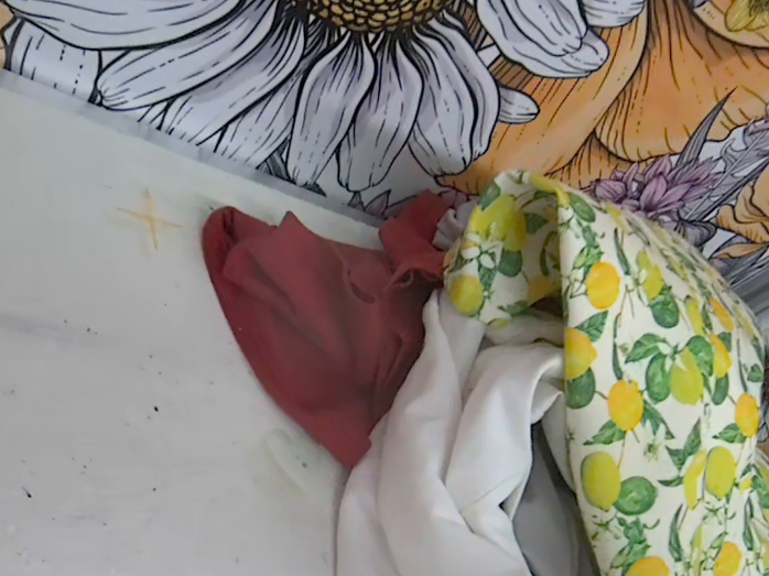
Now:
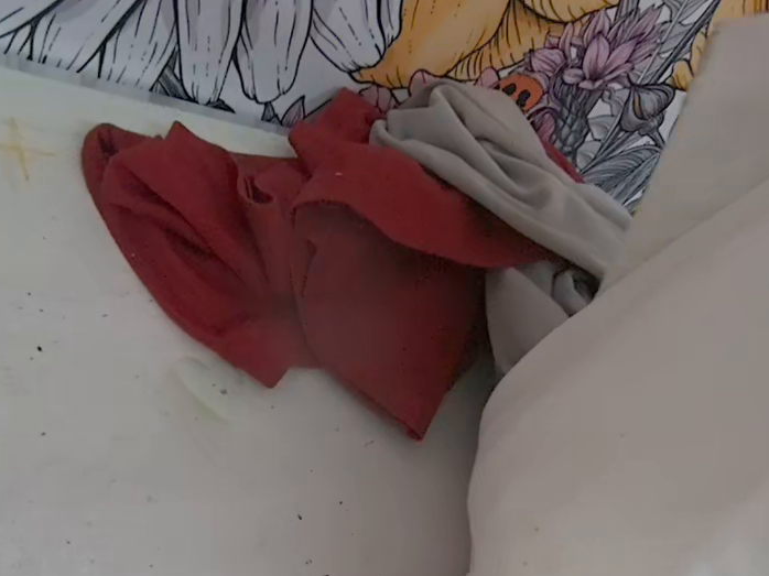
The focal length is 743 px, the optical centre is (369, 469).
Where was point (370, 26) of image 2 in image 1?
[462, 142]
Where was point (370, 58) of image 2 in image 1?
[456, 168]
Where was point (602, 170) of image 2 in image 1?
hidden
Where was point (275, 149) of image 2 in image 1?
[365, 240]
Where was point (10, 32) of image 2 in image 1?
[147, 105]
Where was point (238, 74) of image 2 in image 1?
[337, 165]
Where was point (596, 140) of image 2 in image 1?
hidden
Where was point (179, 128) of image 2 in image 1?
[290, 217]
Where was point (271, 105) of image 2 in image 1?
[359, 193]
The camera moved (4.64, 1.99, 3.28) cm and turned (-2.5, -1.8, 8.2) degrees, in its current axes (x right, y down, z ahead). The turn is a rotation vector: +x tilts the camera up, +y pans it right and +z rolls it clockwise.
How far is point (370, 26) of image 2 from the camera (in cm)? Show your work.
In image 1: (462, 142)
Lens distortion: small, but non-square pixels can throw off triangulation
Estimated depth ≈ 46.0 cm
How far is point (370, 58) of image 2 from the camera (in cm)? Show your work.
In image 1: (456, 168)
Lens distortion: small, but non-square pixels can throw off triangulation
Estimated depth ≈ 48.0 cm
